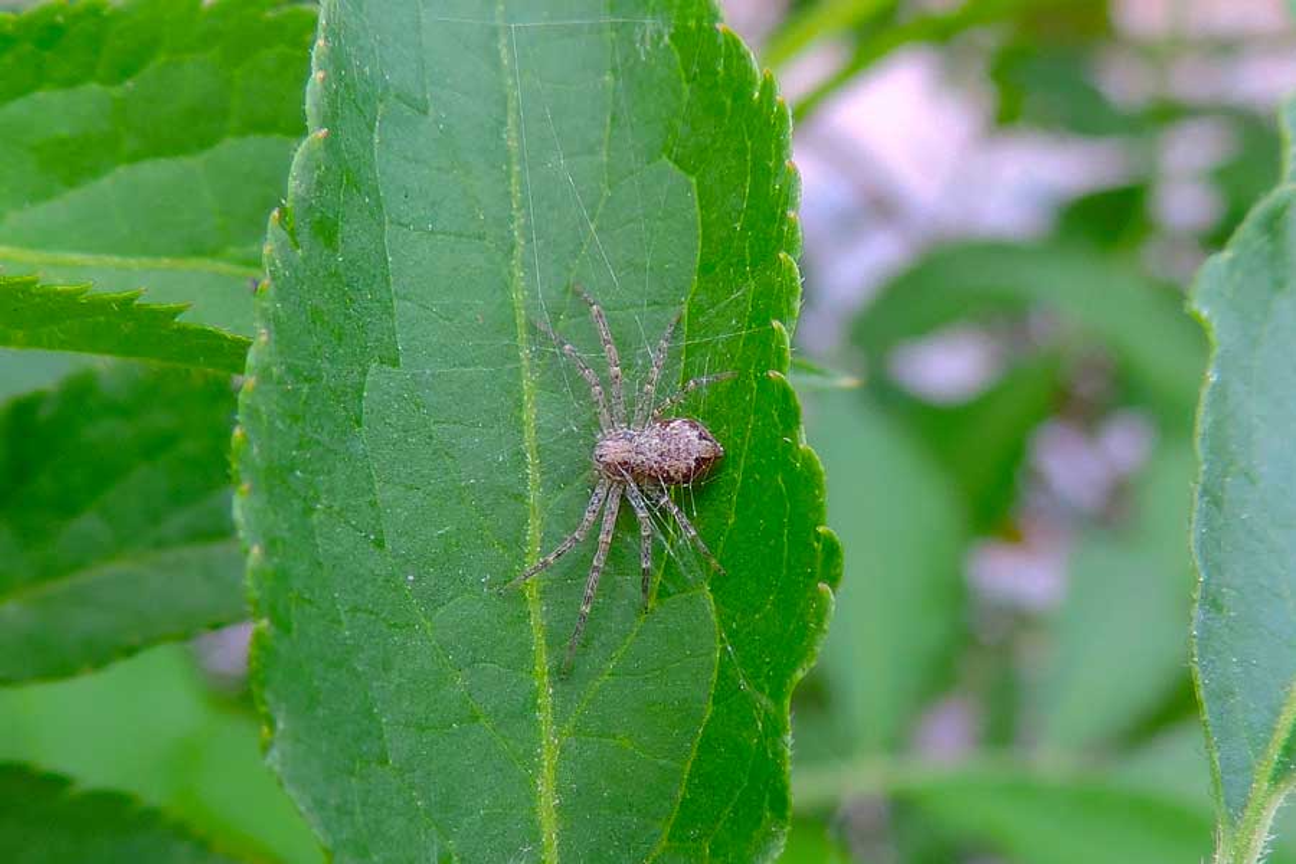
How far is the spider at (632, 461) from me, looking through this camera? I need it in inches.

The estimated depth of the spider at (632, 461) from the camera is 3.3 inches.

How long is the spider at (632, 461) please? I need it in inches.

The estimated length of the spider at (632, 461) is 0.7 inches.

